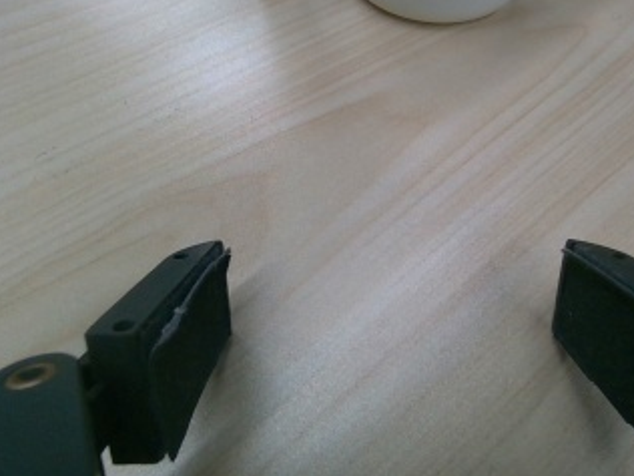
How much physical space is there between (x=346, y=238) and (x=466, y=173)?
0.041m

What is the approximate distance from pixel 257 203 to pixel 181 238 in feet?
0.074

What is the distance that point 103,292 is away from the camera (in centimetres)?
11.5

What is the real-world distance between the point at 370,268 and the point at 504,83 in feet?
0.273

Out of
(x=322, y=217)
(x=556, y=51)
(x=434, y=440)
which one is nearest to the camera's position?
(x=434, y=440)

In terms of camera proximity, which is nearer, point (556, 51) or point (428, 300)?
point (428, 300)

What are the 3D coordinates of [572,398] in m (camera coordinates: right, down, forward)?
(0.058, 0.036, 0.094)

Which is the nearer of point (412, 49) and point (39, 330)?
point (39, 330)

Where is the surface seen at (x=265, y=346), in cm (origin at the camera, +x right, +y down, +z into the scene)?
(-1.2, 2.6, 10.5)

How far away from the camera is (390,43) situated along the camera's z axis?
0.507ft

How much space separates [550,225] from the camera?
4.52 inches

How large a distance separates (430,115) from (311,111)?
0.038 metres

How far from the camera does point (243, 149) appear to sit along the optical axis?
134mm

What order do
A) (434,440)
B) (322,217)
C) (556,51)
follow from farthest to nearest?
(556,51), (322,217), (434,440)

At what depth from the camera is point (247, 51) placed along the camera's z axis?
0.512 feet

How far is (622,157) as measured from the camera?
0.125 metres

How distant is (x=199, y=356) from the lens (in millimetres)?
79

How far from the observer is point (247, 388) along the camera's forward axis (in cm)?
10.0

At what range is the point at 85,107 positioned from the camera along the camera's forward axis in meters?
0.147

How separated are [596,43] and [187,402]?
0.175 meters

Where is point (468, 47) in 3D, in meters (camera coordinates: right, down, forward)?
(0.054, -0.068, 0.152)

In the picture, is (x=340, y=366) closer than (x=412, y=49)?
Yes
